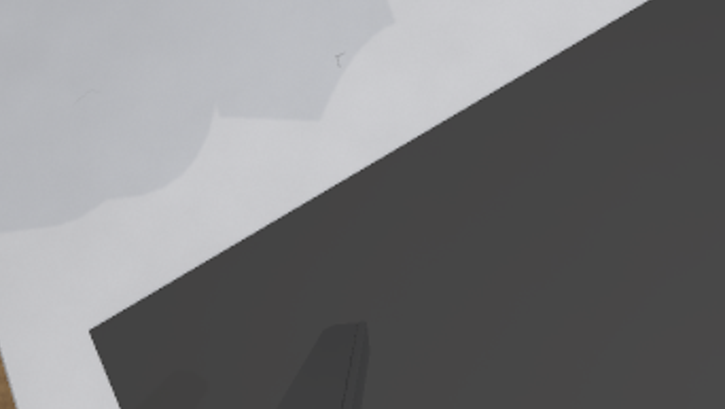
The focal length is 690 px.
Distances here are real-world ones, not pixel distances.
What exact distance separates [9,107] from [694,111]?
20.1cm

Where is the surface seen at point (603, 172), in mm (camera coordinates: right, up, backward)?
(65, 8, -177)

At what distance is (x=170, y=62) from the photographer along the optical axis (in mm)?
217

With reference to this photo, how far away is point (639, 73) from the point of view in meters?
0.181

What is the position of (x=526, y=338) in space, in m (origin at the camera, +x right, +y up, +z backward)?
(0.042, -0.034, -0.171)

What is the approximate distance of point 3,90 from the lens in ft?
0.747

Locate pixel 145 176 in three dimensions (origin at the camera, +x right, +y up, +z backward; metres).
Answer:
(-0.061, 0.008, -0.209)

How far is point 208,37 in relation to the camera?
21.6 cm

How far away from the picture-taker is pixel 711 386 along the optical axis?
0.158 metres

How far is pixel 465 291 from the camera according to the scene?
178 millimetres

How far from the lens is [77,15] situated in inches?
9.01

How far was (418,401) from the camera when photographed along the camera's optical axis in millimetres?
174

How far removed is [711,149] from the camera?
0.171 metres
